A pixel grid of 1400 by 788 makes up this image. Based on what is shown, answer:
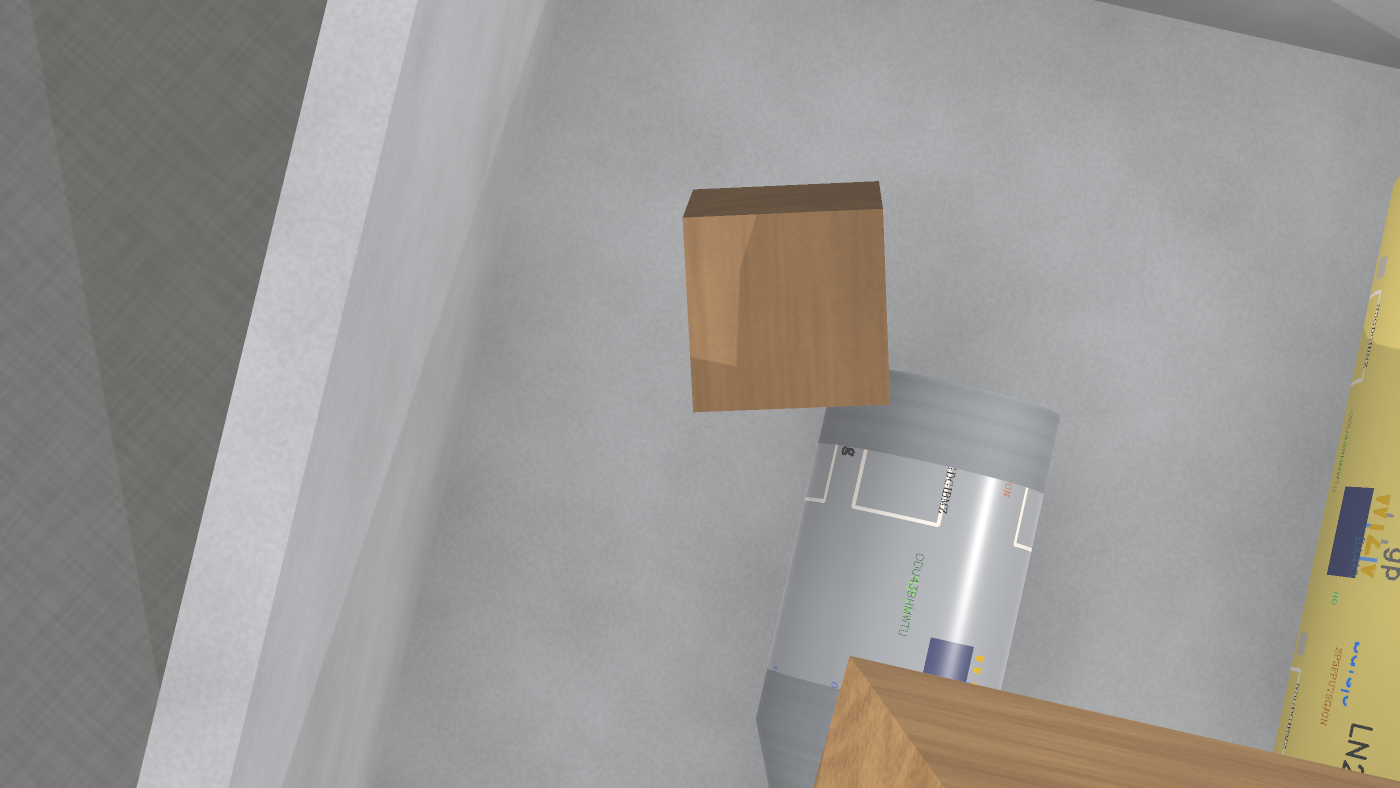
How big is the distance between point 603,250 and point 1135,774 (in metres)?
0.176

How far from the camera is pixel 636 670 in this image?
19.11 inches

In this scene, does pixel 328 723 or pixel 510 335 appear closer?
pixel 328 723

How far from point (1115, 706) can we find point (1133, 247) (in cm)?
9.0

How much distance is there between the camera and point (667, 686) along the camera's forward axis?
0.485 meters

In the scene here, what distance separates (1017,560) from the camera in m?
0.454

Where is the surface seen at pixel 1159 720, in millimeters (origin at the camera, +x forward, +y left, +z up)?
(484, -89, -63)

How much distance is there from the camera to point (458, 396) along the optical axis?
0.476 metres

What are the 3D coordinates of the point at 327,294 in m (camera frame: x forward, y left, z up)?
(0.323, 0.048, 0.013)

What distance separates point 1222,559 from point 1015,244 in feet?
0.241

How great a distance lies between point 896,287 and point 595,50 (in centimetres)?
7.6

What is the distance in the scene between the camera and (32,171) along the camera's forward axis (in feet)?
1.625

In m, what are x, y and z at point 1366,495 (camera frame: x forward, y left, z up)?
(0.434, -0.116, -0.018)

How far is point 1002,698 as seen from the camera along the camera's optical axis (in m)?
0.386

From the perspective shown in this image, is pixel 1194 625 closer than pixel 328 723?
No

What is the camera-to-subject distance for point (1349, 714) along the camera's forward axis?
0.425 m

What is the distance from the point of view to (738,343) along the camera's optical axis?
0.422 meters

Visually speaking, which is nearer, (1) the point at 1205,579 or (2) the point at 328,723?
(2) the point at 328,723

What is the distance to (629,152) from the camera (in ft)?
1.615

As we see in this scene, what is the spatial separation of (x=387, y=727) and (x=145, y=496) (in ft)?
0.217

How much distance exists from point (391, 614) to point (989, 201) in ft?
0.470
